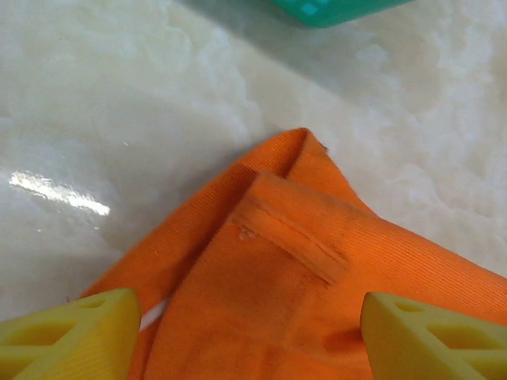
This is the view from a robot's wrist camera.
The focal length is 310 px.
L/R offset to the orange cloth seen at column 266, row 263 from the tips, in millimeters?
6 right
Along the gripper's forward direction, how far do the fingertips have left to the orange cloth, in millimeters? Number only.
26
